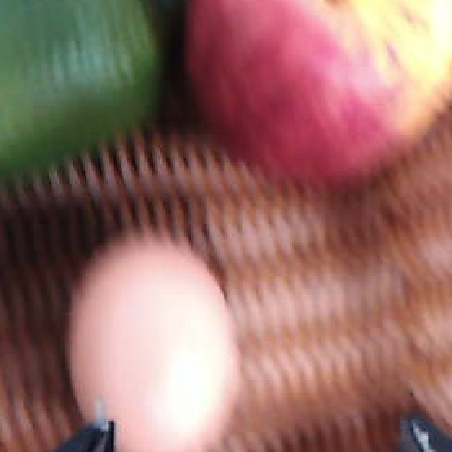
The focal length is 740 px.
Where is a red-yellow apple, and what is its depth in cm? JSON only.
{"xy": [328, 5], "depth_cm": 17.1}
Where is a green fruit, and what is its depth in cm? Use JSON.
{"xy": [26, 59], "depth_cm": 17.4}
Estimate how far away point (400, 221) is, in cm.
23.6
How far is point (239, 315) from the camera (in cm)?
23.0
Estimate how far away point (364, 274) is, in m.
0.238
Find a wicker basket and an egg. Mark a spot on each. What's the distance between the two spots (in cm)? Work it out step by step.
Wicker basket: pixel (436, 291), depth ≈ 22.6 cm
Egg: pixel (154, 364), depth ≈ 18.8 cm
Difference across the image ≈ 8.2 cm
Depth difference = 22.6 - 18.8 = 3.8 cm
Straight-line distance = sqrt(difference across the image^2 + depth difference^2) = sqrt(8.2^2 + 3.8^2) = 9.0 cm
